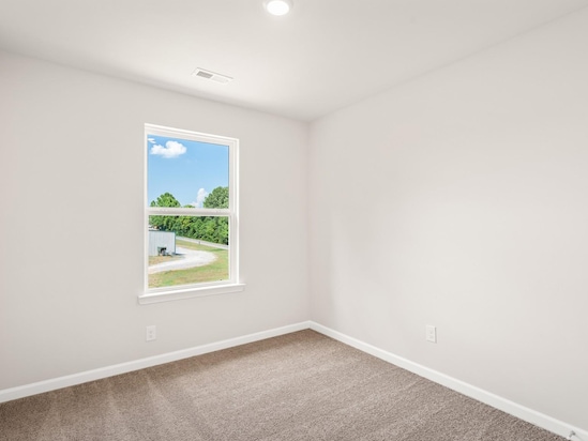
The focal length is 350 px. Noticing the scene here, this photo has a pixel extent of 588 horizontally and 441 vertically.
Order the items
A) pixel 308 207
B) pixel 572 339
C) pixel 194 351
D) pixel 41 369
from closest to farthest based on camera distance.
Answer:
pixel 572 339, pixel 41 369, pixel 194 351, pixel 308 207

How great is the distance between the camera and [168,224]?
3.28 metres

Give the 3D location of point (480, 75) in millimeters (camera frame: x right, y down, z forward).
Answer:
(1308, -1017, 2443)

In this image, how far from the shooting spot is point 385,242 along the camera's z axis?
3170mm

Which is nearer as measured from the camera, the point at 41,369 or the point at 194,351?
the point at 41,369

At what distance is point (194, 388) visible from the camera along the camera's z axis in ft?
8.71

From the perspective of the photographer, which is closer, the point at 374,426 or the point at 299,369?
the point at 374,426

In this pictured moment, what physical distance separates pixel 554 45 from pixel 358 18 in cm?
118

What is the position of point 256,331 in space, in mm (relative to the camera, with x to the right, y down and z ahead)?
(-388, 1157, 3685)

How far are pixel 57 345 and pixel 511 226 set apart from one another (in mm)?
3319

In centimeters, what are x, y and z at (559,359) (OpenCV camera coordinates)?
(157, 82, 205)

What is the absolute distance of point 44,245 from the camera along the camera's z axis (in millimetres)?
2607

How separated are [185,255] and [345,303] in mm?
1657

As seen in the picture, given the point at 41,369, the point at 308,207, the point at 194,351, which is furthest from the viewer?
the point at 308,207

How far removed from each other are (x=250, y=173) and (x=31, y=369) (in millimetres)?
2382

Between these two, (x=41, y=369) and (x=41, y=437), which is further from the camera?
(x=41, y=369)

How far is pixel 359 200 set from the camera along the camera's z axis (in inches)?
135

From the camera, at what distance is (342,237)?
3.64 meters

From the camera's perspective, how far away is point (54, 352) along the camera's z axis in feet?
8.64

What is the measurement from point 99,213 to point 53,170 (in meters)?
0.43

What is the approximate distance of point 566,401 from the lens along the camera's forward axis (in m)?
2.02

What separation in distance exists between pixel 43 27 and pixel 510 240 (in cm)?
324

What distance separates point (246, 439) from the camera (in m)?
2.05
